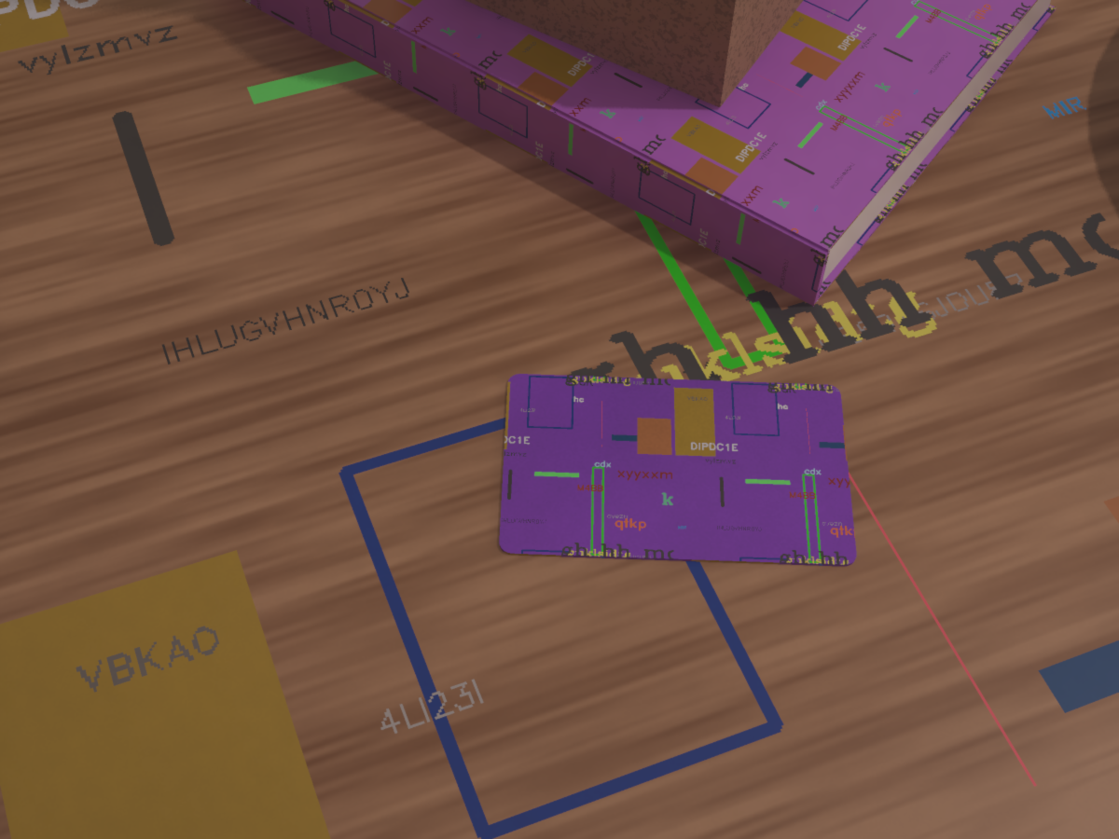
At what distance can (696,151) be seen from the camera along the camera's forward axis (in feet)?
1.42

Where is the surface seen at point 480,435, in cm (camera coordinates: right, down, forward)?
(-2.0, 0.4, 40.3)

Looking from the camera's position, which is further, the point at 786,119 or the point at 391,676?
the point at 786,119

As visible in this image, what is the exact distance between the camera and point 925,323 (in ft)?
1.40

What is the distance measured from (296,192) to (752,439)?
148 mm

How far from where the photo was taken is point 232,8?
1.621 feet

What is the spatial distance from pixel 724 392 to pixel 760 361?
0.01 metres

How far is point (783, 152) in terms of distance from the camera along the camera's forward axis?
0.43 meters

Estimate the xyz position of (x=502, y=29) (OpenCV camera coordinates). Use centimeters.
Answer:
(-1.6, -11.2, 45.9)

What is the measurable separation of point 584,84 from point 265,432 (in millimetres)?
134

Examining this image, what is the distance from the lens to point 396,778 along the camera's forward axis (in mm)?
349

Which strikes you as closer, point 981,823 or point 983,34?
point 981,823

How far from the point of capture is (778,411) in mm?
408

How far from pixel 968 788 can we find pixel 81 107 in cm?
31.0

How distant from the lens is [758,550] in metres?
0.38

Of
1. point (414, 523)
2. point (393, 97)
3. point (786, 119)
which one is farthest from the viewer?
point (393, 97)

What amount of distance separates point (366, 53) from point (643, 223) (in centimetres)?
10.2

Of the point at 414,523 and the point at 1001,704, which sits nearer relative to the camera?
the point at 1001,704

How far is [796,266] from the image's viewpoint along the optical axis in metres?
0.42

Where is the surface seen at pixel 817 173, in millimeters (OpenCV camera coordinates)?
(69, -66, 429)

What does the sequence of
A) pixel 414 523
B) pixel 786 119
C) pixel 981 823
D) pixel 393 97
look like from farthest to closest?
pixel 393 97 → pixel 786 119 → pixel 414 523 → pixel 981 823

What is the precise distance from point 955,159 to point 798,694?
0.596 ft

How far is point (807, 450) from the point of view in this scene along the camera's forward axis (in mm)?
402
